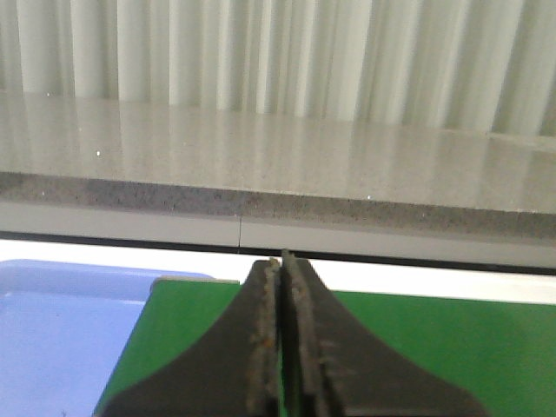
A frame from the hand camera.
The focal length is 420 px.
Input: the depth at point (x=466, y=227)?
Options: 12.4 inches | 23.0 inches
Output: 23.0 inches
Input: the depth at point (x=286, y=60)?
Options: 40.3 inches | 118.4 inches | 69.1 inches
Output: 40.3 inches
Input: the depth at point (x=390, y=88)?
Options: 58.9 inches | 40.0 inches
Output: 40.0 inches
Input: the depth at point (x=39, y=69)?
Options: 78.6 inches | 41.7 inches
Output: 41.7 inches
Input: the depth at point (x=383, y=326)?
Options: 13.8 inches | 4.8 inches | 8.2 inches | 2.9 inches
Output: 13.8 inches
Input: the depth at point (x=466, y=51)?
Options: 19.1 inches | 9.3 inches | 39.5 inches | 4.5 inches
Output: 39.5 inches
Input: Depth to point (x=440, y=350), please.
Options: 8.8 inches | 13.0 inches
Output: 13.0 inches
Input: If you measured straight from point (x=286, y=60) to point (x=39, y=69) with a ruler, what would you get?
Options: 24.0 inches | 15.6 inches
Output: 24.0 inches
